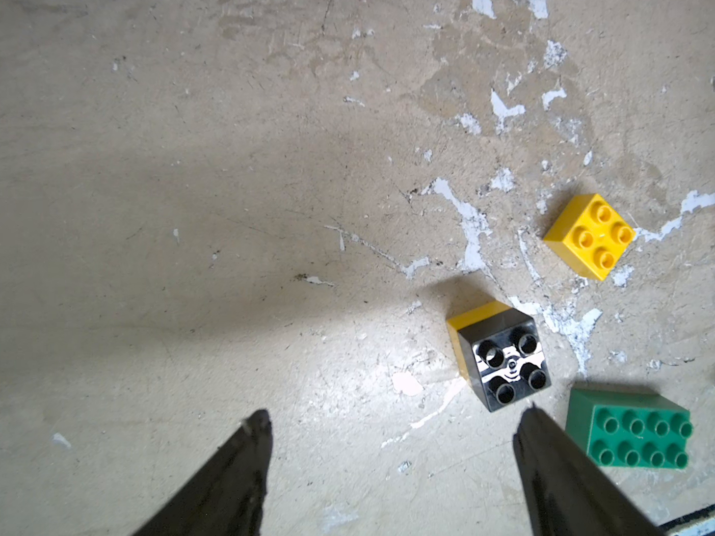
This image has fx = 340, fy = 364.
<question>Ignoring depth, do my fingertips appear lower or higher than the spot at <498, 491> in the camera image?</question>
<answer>In the camera image, the fingertips appear higher than the spot at <498, 491>.</answer>
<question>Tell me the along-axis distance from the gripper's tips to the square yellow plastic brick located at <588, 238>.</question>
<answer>Still 9.7 cm.</answer>
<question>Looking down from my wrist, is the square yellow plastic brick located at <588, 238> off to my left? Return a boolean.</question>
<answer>False</answer>
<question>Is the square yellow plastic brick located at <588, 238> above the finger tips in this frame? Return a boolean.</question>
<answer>True.</answer>
